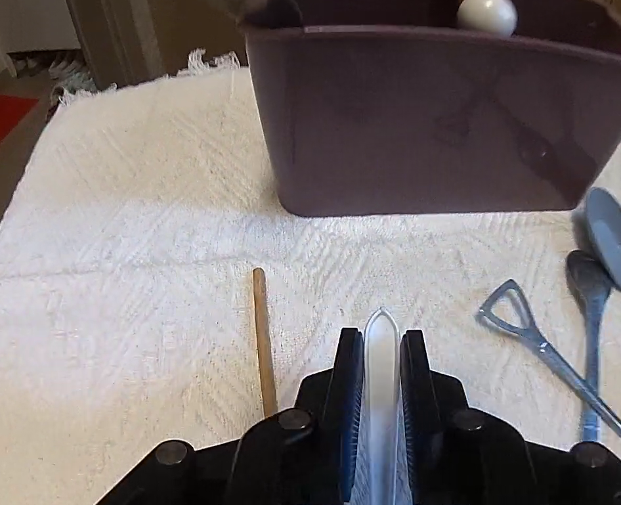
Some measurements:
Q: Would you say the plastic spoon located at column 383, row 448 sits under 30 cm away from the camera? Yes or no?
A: Yes.
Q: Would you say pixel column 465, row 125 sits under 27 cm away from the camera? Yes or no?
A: Yes.
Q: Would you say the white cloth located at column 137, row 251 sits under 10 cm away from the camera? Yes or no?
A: No.
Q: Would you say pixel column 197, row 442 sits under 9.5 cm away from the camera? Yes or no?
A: No.
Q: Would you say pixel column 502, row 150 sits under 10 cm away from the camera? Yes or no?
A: No.
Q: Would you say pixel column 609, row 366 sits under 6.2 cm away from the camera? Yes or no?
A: No.
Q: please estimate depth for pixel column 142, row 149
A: About 25.1 cm.
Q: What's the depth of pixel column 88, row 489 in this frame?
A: About 14.0 cm.
